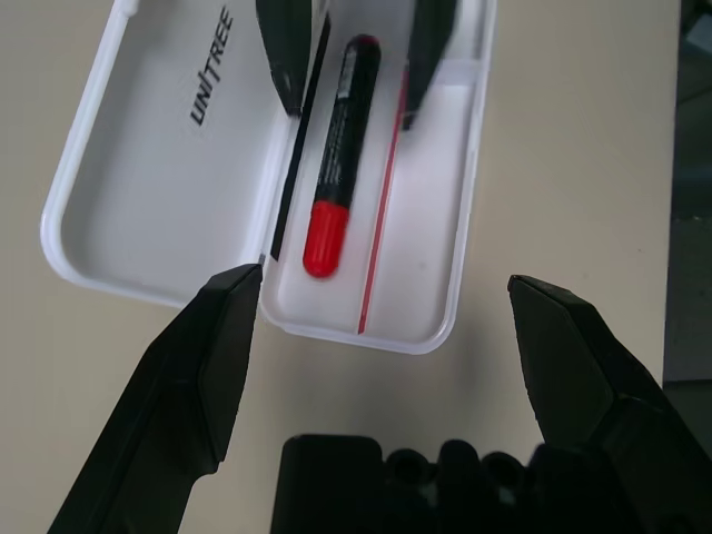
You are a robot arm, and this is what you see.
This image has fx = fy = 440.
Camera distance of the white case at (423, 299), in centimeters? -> Estimated at 19.5 cm.
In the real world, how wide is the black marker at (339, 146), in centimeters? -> Roughly 1.7 cm.
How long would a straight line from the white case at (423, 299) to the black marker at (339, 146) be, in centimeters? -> That's roughly 8.2 cm.
